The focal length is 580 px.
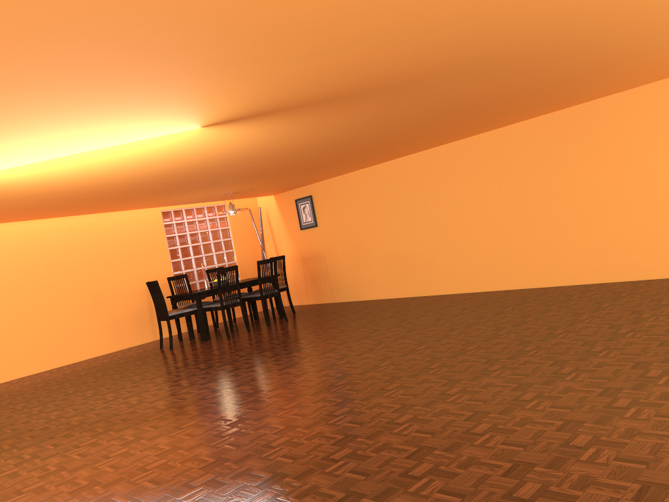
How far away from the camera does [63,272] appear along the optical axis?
23.0ft

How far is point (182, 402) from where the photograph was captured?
153 inches

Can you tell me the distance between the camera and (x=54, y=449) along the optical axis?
131 inches

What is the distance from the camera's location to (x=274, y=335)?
615 cm

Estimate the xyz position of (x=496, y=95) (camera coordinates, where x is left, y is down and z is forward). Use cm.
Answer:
(-120, -115, 430)

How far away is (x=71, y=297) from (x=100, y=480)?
4901mm

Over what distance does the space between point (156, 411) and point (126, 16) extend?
8.77 feet

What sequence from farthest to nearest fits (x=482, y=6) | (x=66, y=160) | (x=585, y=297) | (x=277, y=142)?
1. (x=585, y=297)
2. (x=277, y=142)
3. (x=66, y=160)
4. (x=482, y=6)

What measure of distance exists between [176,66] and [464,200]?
15.2 feet

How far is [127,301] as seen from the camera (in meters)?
7.51

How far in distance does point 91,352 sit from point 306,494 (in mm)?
5815

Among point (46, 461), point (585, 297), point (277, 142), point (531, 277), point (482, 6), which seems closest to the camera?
point (482, 6)

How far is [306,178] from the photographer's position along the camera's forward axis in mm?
7407

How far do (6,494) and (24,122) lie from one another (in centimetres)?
176

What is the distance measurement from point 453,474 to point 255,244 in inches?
286

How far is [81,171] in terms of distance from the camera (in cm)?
423

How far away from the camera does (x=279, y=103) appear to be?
3.33m

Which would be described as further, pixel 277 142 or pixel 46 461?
pixel 277 142

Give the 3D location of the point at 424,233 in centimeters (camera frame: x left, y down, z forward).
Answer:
(-108, -22, 696)

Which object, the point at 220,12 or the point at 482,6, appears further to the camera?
the point at 482,6

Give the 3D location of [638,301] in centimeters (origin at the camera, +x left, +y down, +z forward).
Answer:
(-232, 38, 441)

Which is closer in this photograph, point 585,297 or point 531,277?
point 585,297

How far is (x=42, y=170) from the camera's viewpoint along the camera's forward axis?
3.96 meters
